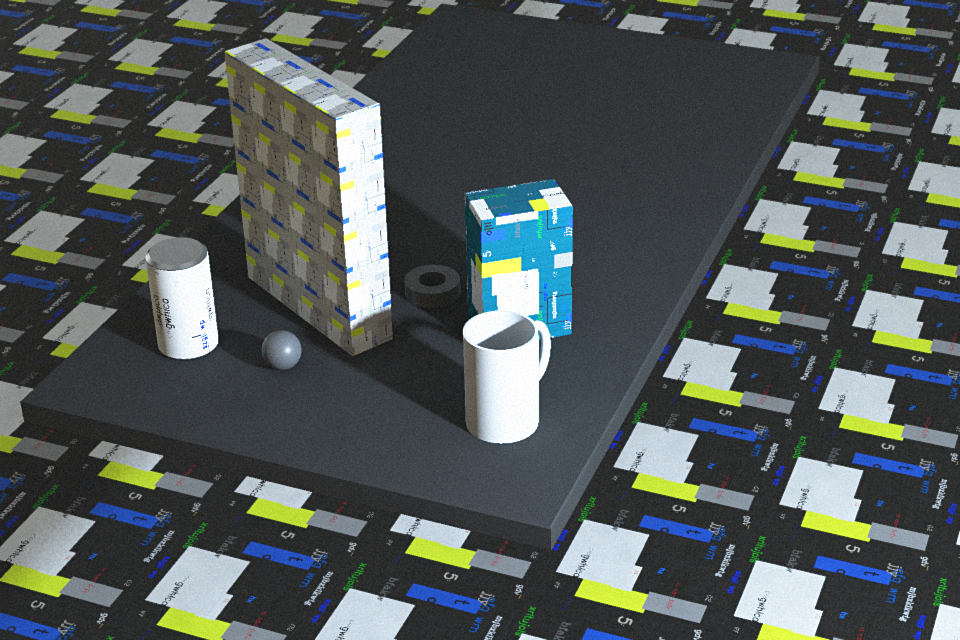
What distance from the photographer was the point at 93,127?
4.083 metres

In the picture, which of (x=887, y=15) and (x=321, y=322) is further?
(x=887, y=15)

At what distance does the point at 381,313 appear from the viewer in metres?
1.914

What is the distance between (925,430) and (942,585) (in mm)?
403

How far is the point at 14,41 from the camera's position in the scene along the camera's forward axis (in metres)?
4.509

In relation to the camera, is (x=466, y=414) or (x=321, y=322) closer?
(x=466, y=414)

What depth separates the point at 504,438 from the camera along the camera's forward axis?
5.821 ft

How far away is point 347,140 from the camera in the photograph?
177.9 centimetres

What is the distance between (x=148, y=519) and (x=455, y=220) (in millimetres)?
982

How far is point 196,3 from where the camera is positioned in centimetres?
469.7

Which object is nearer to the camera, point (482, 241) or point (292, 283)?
point (482, 241)

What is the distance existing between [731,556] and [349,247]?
3.789 feet

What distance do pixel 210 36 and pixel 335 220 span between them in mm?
2802

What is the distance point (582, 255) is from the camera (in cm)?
208.6

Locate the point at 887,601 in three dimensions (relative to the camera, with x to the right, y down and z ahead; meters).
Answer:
(0.621, 0.429, 2.668)

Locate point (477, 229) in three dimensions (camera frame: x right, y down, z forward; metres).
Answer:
(-0.003, -0.096, 1.854)

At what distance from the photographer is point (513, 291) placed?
6.203 ft
